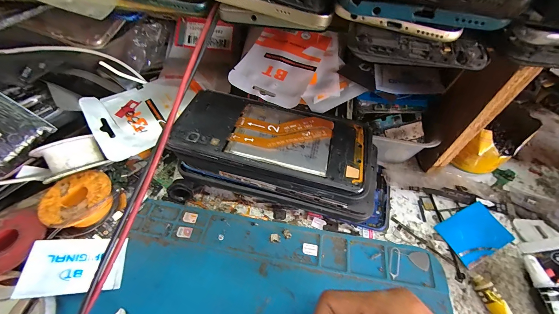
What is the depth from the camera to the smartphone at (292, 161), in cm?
19.9
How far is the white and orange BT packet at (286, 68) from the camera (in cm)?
24.4
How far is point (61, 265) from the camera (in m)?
0.182
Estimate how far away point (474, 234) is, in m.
0.215
